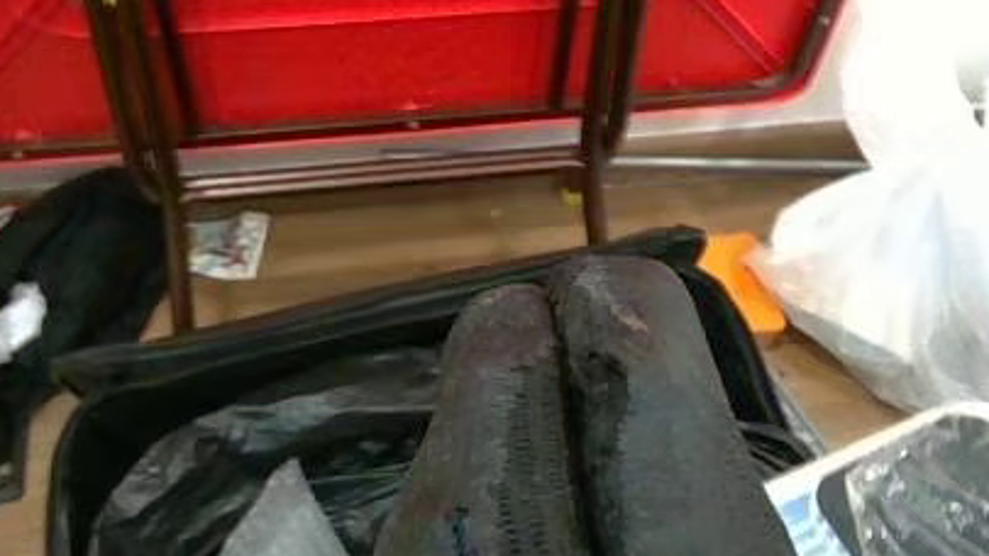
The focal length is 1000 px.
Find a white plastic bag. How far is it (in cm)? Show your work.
Position in the image: (907, 264)
Edges: (872, 391), (936, 56)
Size in the image = √((936 - 872)² + (391 - 56)²) = 341 px
Actual size ≈ 33.4 cm
Distance from the camera = focal length × actual size / size in the image = 1000 × 33.4 / 341 = 97.9 cm
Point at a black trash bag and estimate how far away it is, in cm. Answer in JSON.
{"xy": [352, 418], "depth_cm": 63.7}
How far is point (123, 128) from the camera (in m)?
0.79
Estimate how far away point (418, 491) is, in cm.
7.2
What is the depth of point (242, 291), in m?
1.04
